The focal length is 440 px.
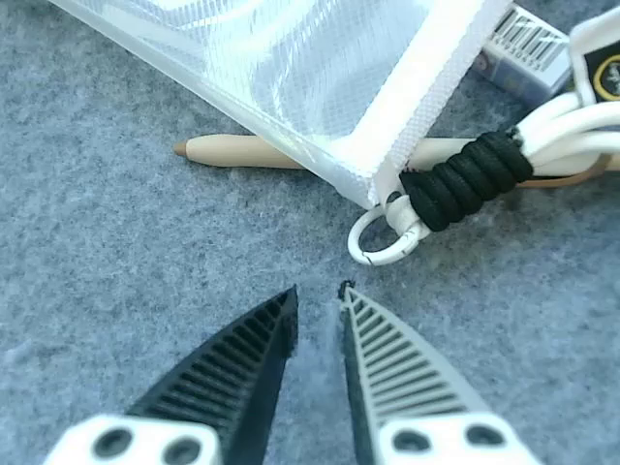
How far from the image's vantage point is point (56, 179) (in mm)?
164

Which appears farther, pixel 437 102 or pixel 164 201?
pixel 164 201

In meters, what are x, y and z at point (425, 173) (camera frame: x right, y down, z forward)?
(0.033, -0.016, 0.123)

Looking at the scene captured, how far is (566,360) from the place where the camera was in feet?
0.406

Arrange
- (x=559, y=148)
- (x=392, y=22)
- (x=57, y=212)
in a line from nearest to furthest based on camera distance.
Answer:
1. (x=559, y=148)
2. (x=392, y=22)
3. (x=57, y=212)

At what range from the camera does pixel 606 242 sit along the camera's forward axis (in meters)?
0.126

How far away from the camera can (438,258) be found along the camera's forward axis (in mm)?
134

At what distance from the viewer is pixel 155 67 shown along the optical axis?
15.4 centimetres

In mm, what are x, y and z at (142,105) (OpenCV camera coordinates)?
(-61, -46, 161)

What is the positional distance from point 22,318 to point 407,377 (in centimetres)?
14.1

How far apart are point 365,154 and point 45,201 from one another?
0.126m

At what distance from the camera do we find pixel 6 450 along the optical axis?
0.503 ft

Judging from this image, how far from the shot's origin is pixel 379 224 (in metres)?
0.139

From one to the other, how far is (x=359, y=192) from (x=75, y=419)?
0.125m

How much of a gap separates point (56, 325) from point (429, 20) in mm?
154

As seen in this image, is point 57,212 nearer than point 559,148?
No

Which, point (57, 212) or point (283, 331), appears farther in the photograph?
point (57, 212)

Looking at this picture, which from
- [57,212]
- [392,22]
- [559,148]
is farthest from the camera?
[57,212]

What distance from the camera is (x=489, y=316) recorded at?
0.129 metres

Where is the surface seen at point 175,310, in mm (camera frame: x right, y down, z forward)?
(-45, 27, 148)

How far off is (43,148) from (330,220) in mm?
114

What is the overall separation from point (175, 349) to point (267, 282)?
3.8 centimetres

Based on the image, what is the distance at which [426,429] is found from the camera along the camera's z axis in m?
0.075
